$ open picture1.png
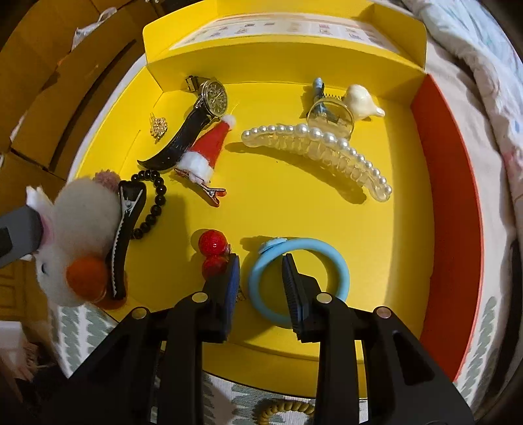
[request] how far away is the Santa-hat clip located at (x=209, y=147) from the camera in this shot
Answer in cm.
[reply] 14.8 cm.
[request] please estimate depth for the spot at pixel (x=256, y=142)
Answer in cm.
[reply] 14.5 cm.
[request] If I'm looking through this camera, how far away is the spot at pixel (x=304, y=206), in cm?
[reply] 13.9 cm.
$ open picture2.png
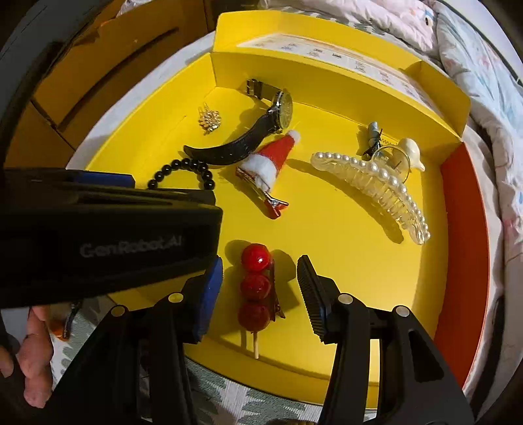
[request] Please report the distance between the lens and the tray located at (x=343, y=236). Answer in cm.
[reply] 13.9 cm.
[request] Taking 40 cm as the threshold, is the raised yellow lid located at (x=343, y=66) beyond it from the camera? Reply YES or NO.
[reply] NO.
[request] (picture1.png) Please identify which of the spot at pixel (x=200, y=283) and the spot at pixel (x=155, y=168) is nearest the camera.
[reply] The spot at pixel (x=200, y=283).
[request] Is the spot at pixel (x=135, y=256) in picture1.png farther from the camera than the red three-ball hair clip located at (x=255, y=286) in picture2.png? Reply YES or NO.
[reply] YES.
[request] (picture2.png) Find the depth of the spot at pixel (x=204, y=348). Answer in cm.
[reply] 9.3 cm.
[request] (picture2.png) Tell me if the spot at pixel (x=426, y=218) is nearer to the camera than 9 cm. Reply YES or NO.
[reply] NO.
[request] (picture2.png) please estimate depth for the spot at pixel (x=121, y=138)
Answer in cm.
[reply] 14.0 cm.
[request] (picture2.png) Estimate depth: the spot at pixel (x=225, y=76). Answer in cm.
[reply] 21.5 cm.
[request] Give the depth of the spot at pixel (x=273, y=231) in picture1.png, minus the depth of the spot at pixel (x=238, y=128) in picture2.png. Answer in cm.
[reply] -5.4 cm.
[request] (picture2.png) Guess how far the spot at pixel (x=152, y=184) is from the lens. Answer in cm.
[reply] 15.8 cm.
